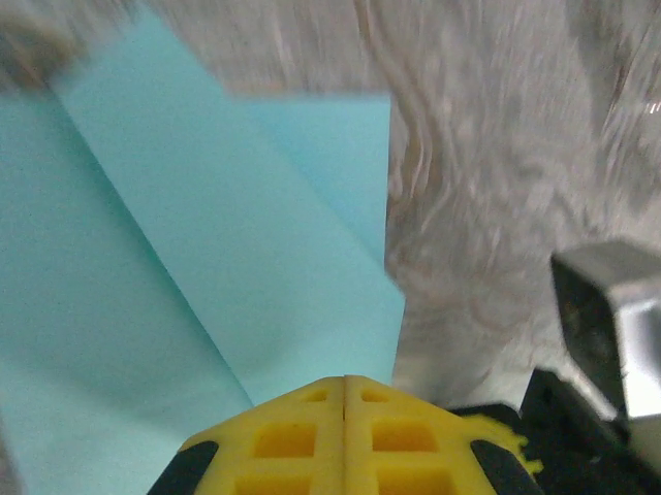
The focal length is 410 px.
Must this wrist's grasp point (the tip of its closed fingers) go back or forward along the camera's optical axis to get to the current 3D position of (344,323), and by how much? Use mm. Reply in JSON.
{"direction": "forward", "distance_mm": 30}

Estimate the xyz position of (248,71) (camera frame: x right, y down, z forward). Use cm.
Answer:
(-1.9, -3.9, 8.8)

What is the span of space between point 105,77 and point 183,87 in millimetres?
14

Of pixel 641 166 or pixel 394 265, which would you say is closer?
pixel 394 265

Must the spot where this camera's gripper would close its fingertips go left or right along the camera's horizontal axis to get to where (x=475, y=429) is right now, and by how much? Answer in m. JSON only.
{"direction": "right", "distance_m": 0.022}

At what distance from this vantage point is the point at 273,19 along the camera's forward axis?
0.089m

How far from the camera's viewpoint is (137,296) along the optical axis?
3.36 inches

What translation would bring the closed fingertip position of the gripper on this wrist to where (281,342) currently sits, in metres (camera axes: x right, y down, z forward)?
(-0.016, -0.009, 0.018)

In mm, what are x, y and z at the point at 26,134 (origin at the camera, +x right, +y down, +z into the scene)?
(-52, -19, 67)

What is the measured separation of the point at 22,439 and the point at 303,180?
8.0 centimetres

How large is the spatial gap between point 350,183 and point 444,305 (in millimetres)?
72

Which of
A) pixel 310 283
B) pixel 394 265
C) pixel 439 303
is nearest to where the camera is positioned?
pixel 310 283

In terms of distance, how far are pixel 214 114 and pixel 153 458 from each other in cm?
8.2

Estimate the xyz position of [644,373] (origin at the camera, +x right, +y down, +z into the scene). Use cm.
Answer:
(8.2, 3.3, 10.6)

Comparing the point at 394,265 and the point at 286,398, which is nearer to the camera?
the point at 286,398

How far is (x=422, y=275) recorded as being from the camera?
14.5 centimetres

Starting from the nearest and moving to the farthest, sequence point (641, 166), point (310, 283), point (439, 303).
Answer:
1. point (310, 283)
2. point (439, 303)
3. point (641, 166)

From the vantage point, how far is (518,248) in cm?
18.5

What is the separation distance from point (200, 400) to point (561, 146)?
184 millimetres

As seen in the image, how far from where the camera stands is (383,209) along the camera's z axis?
0.124 metres

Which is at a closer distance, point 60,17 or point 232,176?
point 60,17

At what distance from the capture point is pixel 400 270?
0.448ft

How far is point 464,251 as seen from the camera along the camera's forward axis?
0.517 feet

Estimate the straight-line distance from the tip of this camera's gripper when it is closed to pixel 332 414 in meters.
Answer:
0.021

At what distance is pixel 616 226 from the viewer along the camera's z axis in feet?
0.856

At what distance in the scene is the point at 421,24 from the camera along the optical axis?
4.54 inches

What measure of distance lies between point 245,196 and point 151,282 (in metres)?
0.028
